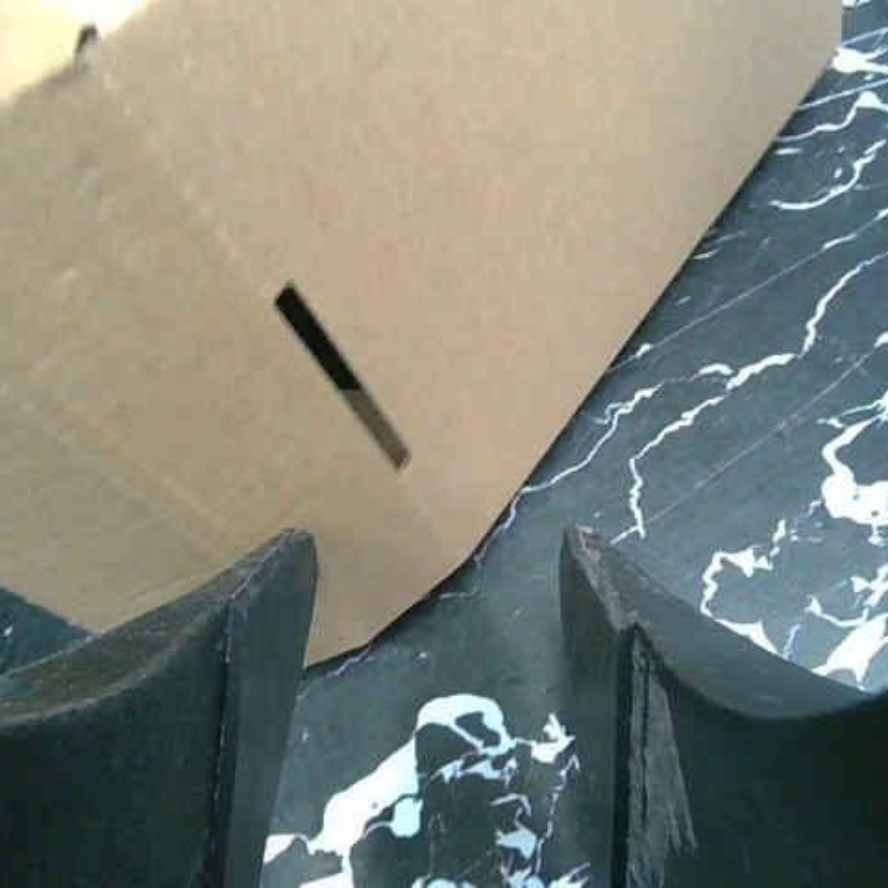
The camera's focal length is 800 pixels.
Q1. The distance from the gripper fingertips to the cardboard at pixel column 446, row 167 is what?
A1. 6.8 cm

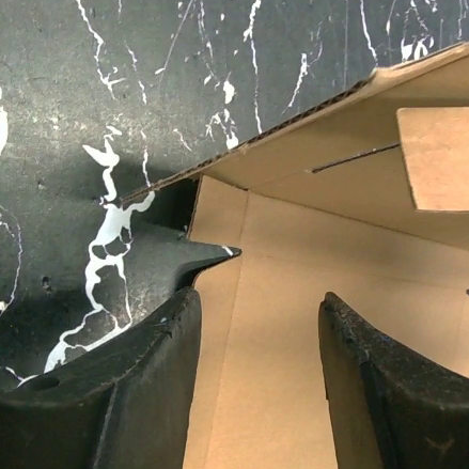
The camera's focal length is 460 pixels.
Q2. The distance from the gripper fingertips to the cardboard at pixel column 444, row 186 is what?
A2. 7.3 cm

